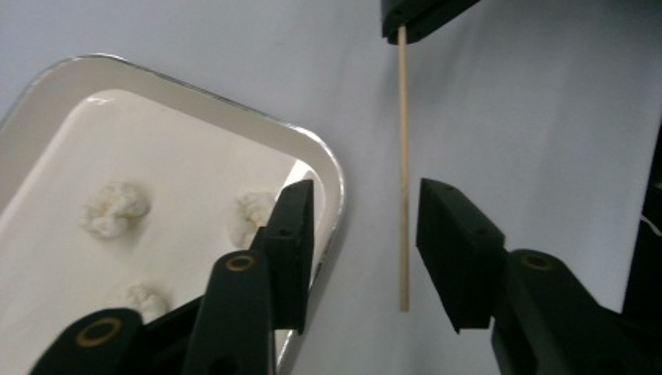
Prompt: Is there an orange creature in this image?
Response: No.

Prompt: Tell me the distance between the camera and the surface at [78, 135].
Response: 6.3 in.

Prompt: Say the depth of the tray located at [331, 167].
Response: 5.6 in.

